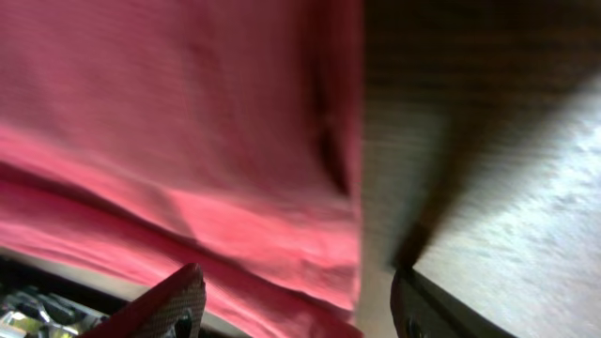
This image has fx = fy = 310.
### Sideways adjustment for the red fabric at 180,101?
left 1.1in

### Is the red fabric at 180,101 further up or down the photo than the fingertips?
up

